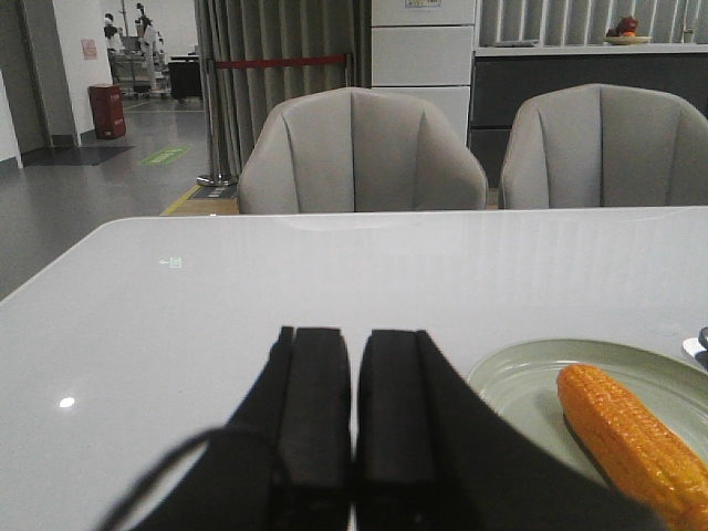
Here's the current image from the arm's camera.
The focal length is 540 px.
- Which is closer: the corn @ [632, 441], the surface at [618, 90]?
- The corn @ [632, 441].
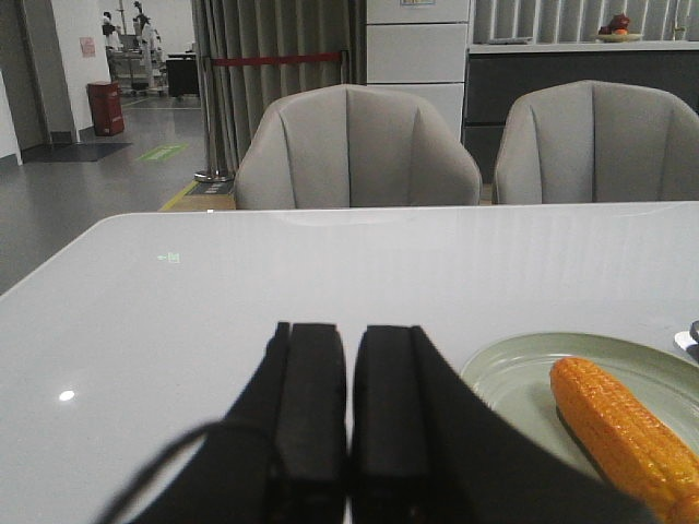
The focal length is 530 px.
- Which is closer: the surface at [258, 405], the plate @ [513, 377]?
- The surface at [258, 405].
